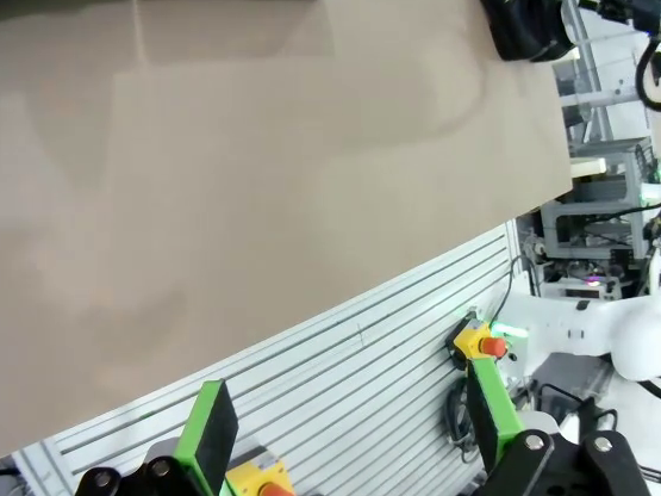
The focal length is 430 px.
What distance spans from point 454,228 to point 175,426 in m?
0.467

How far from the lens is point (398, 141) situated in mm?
529

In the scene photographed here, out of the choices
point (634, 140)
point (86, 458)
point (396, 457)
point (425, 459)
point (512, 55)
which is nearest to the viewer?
point (86, 458)

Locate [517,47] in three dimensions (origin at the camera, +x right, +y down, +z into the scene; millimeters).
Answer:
(325, -354, 654)

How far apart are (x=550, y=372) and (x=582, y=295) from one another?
66.6 cm

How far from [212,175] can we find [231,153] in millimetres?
30

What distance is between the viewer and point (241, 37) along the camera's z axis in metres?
0.393

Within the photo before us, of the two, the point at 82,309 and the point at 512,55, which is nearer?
the point at 82,309

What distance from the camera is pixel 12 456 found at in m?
0.364

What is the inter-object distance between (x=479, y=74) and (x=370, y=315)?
1.431ft

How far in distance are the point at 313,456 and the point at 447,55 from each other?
0.650 metres

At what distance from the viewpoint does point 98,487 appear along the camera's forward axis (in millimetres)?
86

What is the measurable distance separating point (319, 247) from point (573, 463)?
381 mm

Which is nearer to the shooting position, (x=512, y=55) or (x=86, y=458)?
(x=86, y=458)

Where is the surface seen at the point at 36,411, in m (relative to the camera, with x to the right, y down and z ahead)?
(-0.244, 0.133, 0.281)

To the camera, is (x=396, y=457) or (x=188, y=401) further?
(x=396, y=457)

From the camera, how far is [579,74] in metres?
3.268

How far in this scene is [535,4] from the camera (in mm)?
640

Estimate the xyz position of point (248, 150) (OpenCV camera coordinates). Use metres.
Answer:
(-0.079, -0.093, 0.404)

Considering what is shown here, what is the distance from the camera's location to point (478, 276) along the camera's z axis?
877 mm

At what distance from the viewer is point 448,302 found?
0.813 metres

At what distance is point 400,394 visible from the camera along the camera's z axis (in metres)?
0.739

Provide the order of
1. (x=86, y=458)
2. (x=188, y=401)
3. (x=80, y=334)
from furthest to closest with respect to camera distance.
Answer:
1. (x=188, y=401)
2. (x=86, y=458)
3. (x=80, y=334)
